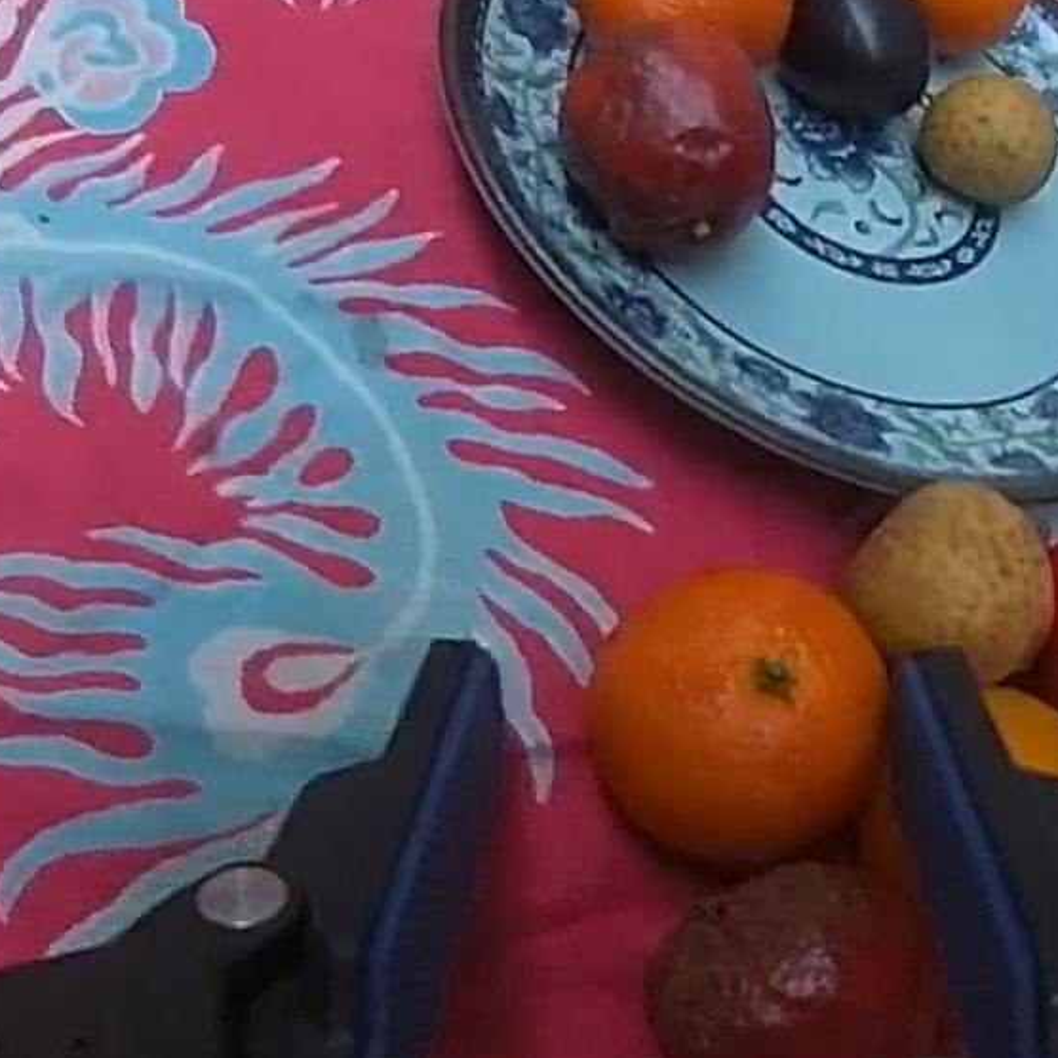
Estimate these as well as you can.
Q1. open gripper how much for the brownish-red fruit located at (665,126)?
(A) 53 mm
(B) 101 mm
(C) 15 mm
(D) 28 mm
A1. D

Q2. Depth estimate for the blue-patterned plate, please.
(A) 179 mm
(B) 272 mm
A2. A

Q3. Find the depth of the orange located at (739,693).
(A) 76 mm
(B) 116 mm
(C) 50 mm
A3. B

